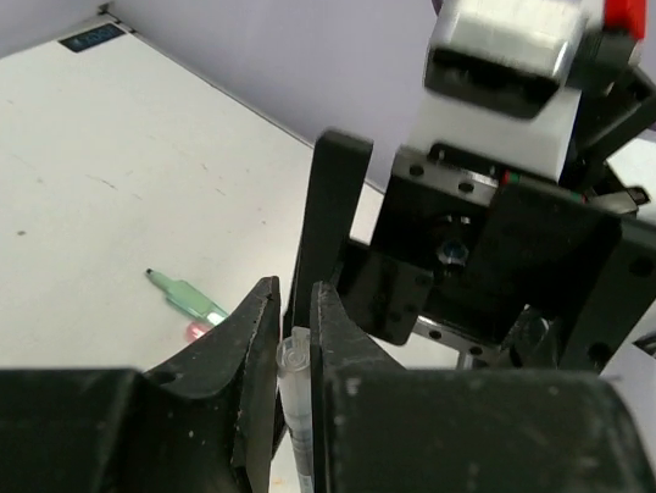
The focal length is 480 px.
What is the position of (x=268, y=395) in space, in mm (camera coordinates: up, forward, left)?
(-34, 111, 14)

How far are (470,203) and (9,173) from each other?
1.664 ft

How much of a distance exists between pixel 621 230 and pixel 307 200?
0.110m

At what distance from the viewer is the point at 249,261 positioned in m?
0.565

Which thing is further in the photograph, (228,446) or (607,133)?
(607,133)

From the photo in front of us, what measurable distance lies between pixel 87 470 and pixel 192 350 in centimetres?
5.9

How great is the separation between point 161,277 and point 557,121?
0.419 metres

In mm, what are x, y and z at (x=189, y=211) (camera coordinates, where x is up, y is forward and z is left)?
(42, 571, 167)

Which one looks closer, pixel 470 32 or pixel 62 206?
pixel 470 32

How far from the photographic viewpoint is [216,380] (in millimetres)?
74

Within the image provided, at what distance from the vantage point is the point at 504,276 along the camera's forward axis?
0.196 m

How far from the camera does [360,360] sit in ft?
0.280

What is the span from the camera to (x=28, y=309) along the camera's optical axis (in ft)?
1.390

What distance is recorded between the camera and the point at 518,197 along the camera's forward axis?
0.176m

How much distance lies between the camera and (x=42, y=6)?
64.9cm

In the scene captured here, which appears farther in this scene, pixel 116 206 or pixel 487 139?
pixel 116 206

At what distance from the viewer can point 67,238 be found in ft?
1.584
